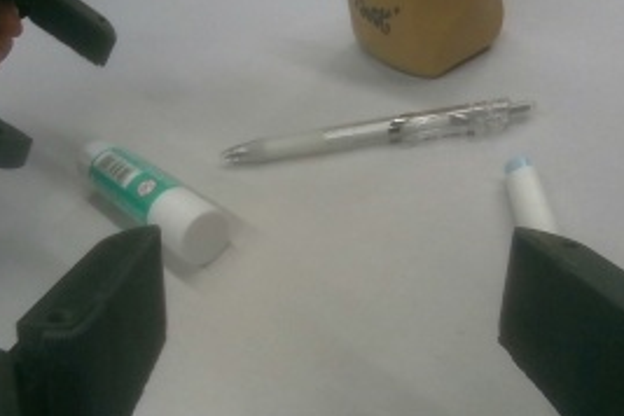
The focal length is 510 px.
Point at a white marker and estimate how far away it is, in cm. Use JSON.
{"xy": [527, 195], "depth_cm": 19.1}
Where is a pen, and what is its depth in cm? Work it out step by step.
Pixel: (482, 118)
Opposite edges: (224, 150), (521, 113)
Apparent span = √((521 − 224)² + (150 − 113)²) = 299 px
Physical span ≈ 14.3 cm
Depth = focal length × physical span / apparent span = 510 × 14.3 / 299 = 24.4 cm
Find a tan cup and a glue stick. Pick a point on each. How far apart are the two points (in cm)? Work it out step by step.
Tan cup: at (426, 5), depth ≈ 24.4 cm
Glue stick: at (132, 181), depth ≈ 22.9 cm
Offset in the image plane ≈ 16.2 cm
Depth offset = 24.4 − 22.9 = 1.5 cm
Distance = √(offset in the image plane² + depth offset²) = √(16.2² + 1.5²) = 16.3 cm
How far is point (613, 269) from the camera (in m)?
0.079
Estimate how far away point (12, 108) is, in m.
0.358
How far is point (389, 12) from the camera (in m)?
0.257
